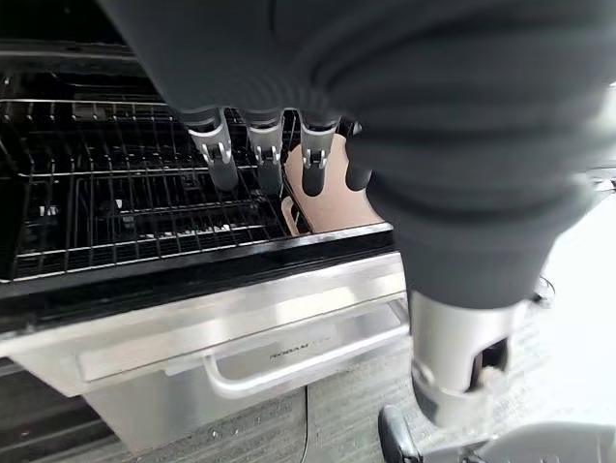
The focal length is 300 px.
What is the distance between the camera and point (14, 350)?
139 millimetres

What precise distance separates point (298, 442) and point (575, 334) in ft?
3.04

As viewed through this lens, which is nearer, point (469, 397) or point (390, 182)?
point (390, 182)

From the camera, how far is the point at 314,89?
7.2 centimetres

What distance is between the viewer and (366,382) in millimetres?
697

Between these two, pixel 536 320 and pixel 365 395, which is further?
pixel 536 320

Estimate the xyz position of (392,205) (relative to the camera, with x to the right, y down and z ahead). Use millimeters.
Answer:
(19, -6, 68)

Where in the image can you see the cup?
(331, 198)

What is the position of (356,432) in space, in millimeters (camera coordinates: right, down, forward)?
(102, 426, 623)

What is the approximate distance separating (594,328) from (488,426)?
58.3 cm

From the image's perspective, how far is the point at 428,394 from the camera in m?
0.10

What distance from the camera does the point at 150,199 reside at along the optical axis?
38.6cm

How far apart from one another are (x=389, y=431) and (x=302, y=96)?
0.74 metres

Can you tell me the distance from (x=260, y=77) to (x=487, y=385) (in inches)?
4.16

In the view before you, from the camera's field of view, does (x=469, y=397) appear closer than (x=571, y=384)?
Yes

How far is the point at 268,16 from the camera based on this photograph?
57mm

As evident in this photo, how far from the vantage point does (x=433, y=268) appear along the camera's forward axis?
0.226 feet

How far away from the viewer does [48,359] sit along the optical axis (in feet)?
0.50
